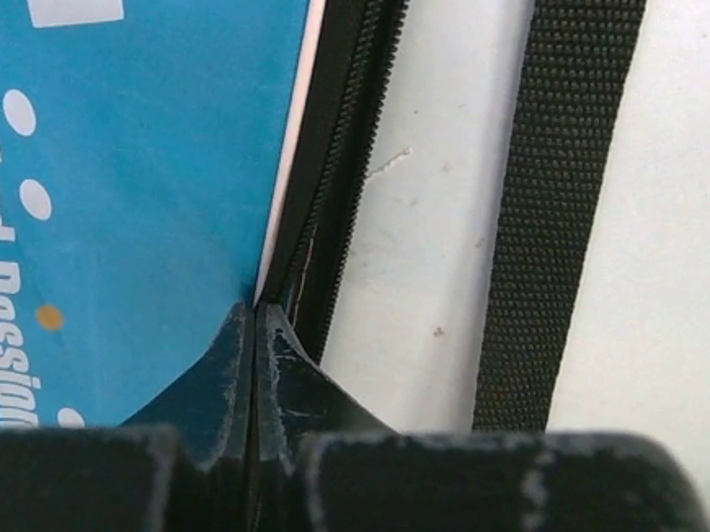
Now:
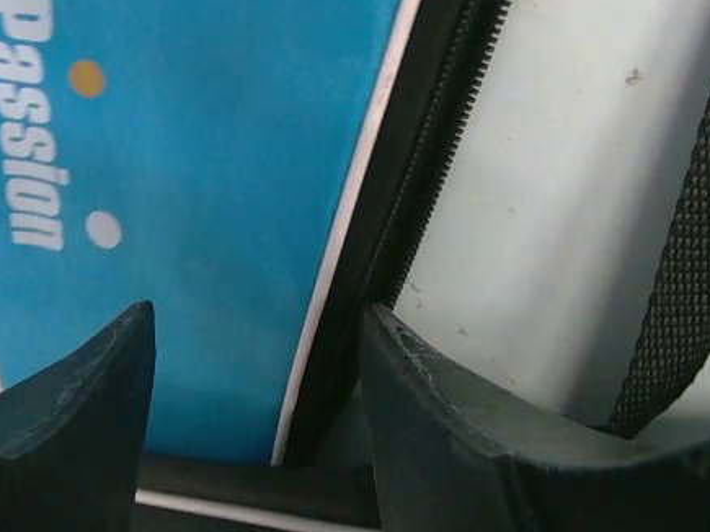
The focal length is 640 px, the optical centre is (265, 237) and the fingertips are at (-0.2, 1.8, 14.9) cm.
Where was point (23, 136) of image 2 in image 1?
[3, 353]
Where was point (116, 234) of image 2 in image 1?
[80, 423]
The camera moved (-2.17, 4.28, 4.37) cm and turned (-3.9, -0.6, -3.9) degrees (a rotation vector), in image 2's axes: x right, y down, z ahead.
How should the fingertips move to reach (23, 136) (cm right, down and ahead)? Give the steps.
Same point in image 1: (3, 353)
Lens distortion: small
With the camera's turn undone = (3, 353) rotated by (3.9, 0.6, 3.9) degrees = (7, 291)
Parallax in y = 291 - 136 = 155 px
Pixels from centre = 291 - 237 = 54 px
Depth = (focal length × move down - pixels from centre × move ahead) / parallax = (640 × 4.28 - 54 × 4.37) / 155 = (2739.2 - 235.98) / 155 = 2503.22 / 155 = 16.1 cm
Right of the camera = (x - centre x) × depth / focal length = (23 - 265) × 16.1 / 640 = -6.1 cm
Down from the camera = (y - centre y) × depth / focal length = (136 - 237) × 16.1 / 640 = -2.5 cm
Offset = (right, down, depth) - fingertips = (-6.1, -2.5, 16.1) - (-0.2, 1.8, 14.9) = (-5.9, -4.3, 1.2) cm
Between the fingers? no
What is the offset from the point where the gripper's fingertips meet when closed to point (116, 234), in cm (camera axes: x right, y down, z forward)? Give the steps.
Same point in image 1: (80, 423)
Lens distortion: small
With the camera's turn undone = (80, 423) rotated by (3.9, 0.6, 3.9) degrees = (80, 364)
Parallax in y = 364 - 234 = 130 px
Pixels from centre = 364 - 237 = 127 px
Depth = (focal length × move down - pixels from centre × move ahead) / parallax = (640 × 4.28 - 127 × 4.37) / 130 = (2739.2 - 554.99) / 130 = 2184.21 / 130 = 16.8 cm
Right of the camera = (x - centre x) × depth / focal length = (116 - 265) × 16.8 / 640 = -3.9 cm
Down from the camera = (y - centre y) × depth / focal length = (234 - 237) × 16.8 / 640 = -0.1 cm
Offset = (right, down, depth) - fingertips = (-3.9, -0.1, 16.8) - (-0.2, 1.8, 14.9) = (-3.7, -1.9, 1.9) cm
Between the fingers? no
